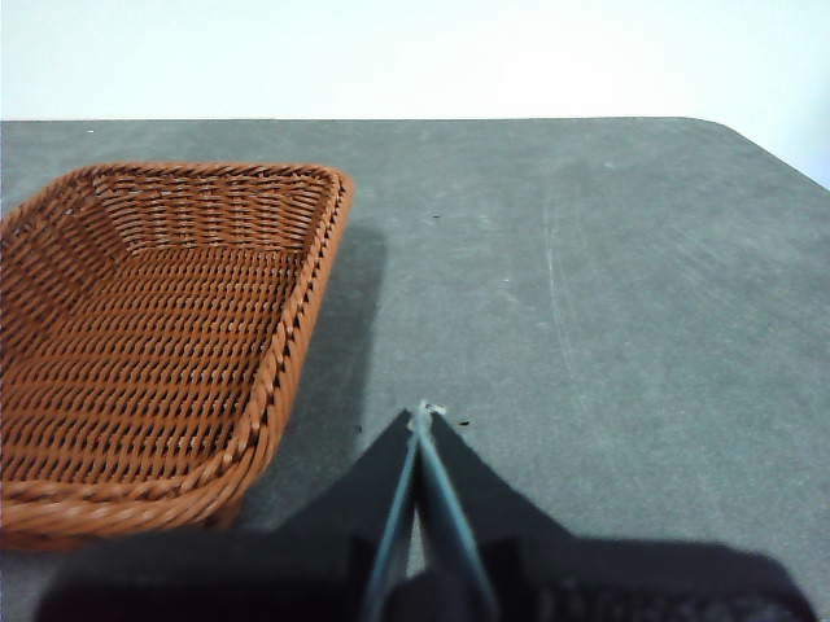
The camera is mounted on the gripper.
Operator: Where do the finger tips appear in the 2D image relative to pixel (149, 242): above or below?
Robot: below
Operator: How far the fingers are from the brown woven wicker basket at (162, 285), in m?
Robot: 0.305
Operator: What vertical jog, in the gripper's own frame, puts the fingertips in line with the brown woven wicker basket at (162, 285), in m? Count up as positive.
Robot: -0.052
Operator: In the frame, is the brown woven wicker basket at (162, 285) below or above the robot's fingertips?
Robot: above
